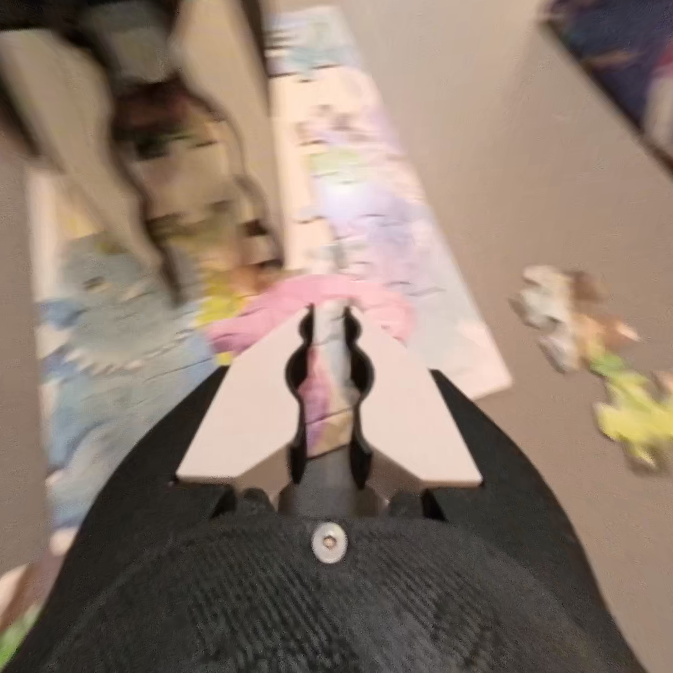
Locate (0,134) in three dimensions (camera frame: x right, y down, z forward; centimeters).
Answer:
(-21.0, -12.6, 18.2)

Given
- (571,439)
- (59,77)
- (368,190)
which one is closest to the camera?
(59,77)

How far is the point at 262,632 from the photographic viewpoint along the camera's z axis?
4.1cm

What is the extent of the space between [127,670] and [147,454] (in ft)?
0.123

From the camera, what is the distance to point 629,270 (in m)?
0.173

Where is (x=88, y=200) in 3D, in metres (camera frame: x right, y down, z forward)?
(-0.099, -0.054, 0.117)

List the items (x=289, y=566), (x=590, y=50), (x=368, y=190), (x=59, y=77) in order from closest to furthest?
1. (x=289, y=566)
2. (x=59, y=77)
3. (x=368, y=190)
4. (x=590, y=50)

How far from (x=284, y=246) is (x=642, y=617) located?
22.5cm

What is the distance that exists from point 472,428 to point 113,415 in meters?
0.154

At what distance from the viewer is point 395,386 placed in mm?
87

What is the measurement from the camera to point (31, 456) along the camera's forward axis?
0.437 ft

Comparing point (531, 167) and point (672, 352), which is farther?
point (531, 167)

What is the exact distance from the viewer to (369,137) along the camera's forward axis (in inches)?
7.59

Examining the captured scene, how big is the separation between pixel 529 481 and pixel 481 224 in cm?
15.6

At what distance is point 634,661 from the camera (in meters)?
0.043

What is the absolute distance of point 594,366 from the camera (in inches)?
6.15

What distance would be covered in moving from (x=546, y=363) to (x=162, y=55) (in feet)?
0.756

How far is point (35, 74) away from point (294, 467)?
0.153 meters

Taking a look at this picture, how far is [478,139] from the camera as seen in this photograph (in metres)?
0.196

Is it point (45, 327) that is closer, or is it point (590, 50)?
point (45, 327)

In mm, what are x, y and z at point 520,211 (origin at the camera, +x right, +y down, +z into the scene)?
(110, -75, 181)

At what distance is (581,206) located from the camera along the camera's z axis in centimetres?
18.4

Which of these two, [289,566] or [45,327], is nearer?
[289,566]
